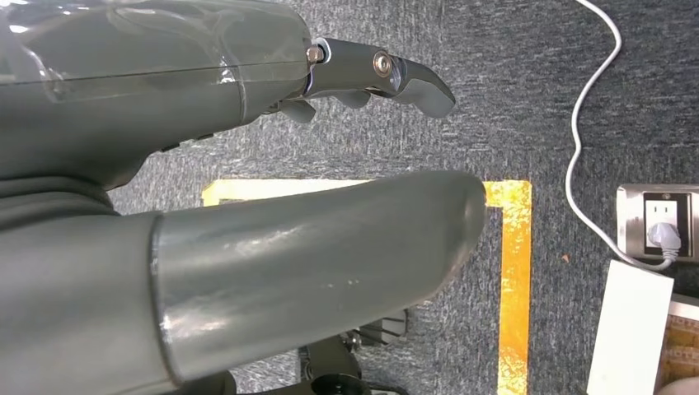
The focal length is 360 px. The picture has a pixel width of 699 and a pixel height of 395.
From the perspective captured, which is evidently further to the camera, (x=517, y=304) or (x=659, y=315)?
(x=517, y=304)

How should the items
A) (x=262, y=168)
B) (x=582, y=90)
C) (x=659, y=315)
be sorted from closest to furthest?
(x=659, y=315)
(x=582, y=90)
(x=262, y=168)

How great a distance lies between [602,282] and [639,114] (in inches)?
10.69

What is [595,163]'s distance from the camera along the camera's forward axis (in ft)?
1.88

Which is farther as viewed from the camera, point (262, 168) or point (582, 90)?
point (262, 168)

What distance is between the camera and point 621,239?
55.5cm

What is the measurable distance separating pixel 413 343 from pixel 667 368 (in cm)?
38.4

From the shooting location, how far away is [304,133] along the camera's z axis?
78.6 cm

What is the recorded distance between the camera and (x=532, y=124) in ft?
2.01

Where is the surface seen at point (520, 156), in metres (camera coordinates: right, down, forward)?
(0.298, -0.076, 0.619)

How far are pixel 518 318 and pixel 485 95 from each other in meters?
0.40

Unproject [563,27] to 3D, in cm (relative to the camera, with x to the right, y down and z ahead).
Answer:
(36.3, -29.4, 59.9)

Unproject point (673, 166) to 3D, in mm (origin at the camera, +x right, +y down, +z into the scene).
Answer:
(492, -51, 535)

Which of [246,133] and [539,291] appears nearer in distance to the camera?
[539,291]

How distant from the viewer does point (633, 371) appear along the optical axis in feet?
1.50

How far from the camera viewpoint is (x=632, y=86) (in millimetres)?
558

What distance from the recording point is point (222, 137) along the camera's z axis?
0.87 meters

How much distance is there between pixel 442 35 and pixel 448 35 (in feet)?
0.04

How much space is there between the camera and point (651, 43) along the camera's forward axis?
0.55 metres

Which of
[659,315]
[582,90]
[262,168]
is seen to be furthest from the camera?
[262,168]

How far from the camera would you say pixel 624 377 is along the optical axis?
0.47 m

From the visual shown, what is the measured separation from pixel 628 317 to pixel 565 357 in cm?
15.1

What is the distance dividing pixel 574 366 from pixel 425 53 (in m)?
0.61
